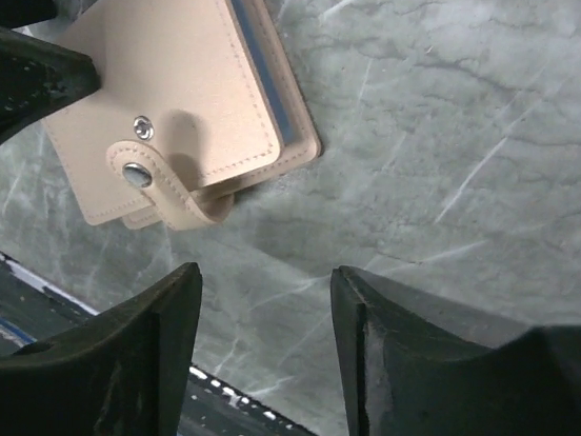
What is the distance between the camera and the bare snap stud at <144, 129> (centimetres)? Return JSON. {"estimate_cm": 14.3}
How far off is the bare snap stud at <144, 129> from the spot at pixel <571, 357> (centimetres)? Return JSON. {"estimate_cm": 13.9}
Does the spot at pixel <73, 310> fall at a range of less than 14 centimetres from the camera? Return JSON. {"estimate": false}
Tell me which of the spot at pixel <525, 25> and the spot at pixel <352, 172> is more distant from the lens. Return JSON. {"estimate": "spot at pixel <352, 172>"}
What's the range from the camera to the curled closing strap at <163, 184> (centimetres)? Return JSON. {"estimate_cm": 13.0}
